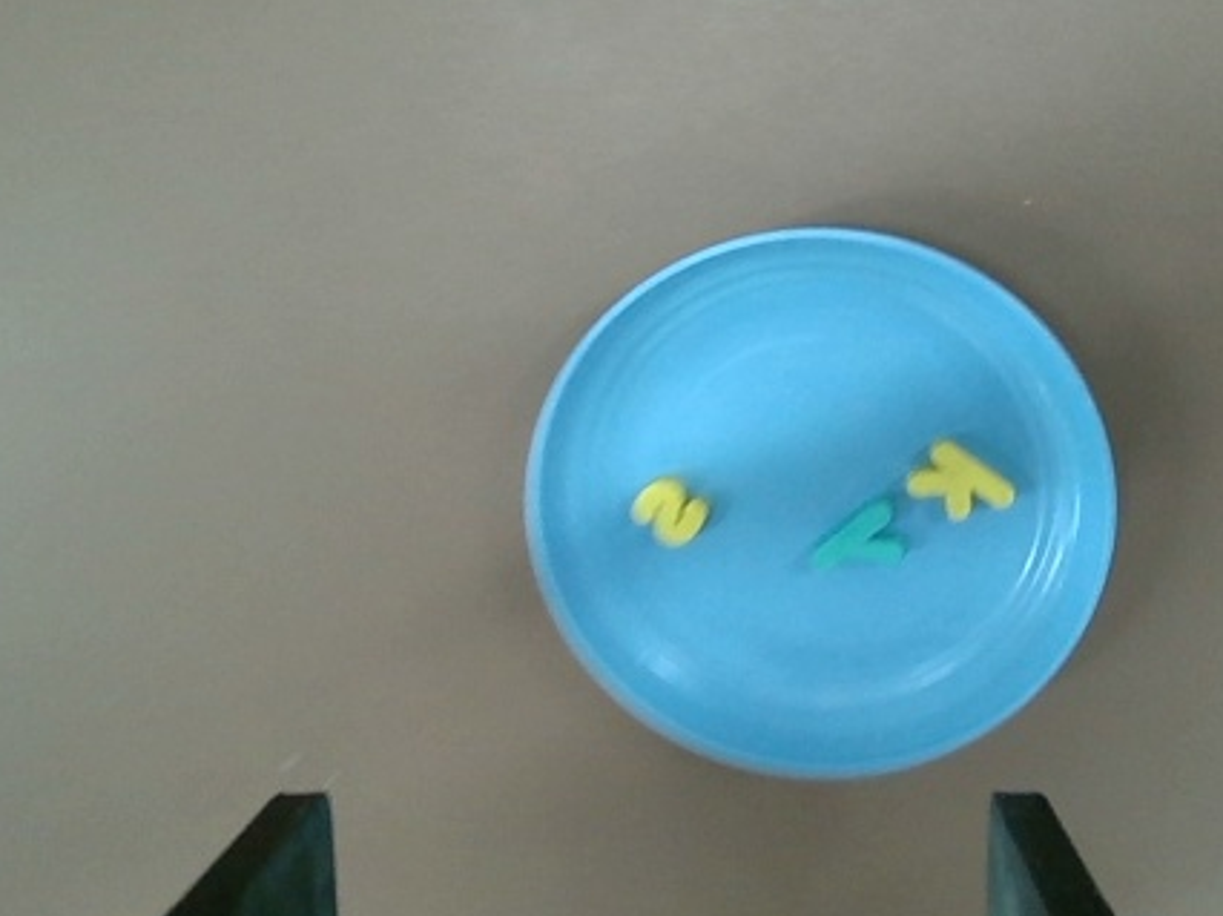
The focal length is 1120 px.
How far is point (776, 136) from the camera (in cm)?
36.8
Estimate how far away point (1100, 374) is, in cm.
38.0
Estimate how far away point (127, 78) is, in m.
0.379
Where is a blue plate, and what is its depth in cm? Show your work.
Location: (788, 371)
Opposite edges: (526, 503), (1112, 503)
Size in the image = 1112 − 526 = 586 px
Actual size ≈ 19.6 cm
Distance = focal length × actual size / size in the image = 1120 × 19.6 / 586 = 37.5 cm
